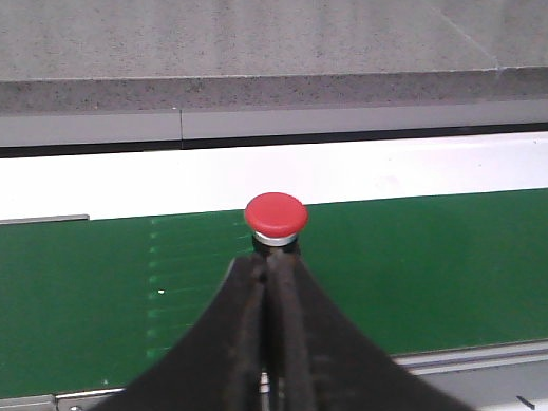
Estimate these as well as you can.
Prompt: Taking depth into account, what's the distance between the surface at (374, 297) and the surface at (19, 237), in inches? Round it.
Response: A string stretched from the surface at (374, 297) to the surface at (19, 237) would measure 11 inches.

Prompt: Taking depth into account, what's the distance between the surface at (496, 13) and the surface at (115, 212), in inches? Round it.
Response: A string stretched from the surface at (496, 13) to the surface at (115, 212) would measure 24 inches.

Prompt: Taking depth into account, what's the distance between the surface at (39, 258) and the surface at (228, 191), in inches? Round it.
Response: A string stretched from the surface at (39, 258) to the surface at (228, 191) would measure 9 inches.

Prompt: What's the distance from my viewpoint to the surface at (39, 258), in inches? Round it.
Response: From the viewpoint of this photo, the surface at (39, 258) is 15 inches away.

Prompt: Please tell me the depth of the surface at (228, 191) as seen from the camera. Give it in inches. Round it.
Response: The distance between the camera and the surface at (228, 191) comes out to 22 inches.

